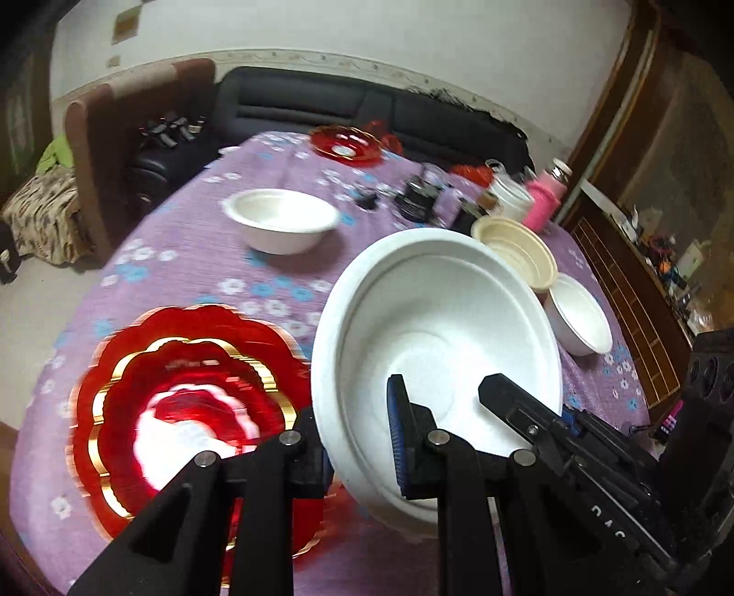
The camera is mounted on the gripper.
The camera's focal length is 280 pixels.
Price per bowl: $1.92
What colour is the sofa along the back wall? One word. Black
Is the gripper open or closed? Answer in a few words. It is open.
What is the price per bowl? Each bowl costs $1.92.
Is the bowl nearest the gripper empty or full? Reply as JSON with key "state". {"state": "empty"}
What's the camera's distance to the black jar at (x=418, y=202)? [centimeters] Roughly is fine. Approx. 42 centimetres
